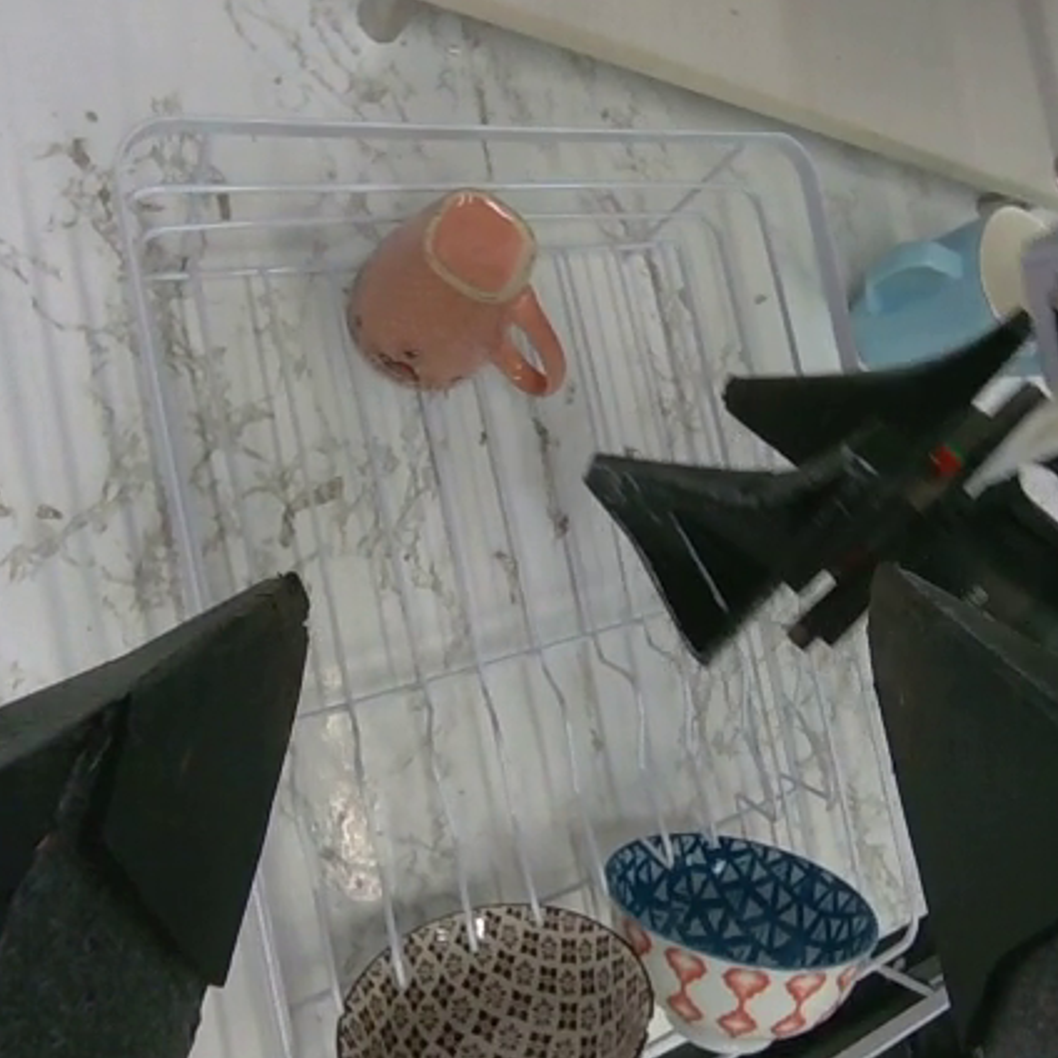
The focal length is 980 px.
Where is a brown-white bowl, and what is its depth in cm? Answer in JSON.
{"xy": [550, 994], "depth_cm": 40.6}
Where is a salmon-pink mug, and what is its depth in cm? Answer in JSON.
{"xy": [440, 298], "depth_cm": 37.3}
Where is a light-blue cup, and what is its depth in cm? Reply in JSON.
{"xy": [934, 295], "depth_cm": 54.9}
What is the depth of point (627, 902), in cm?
43.1
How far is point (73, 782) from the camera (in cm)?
8.4
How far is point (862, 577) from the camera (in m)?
0.293
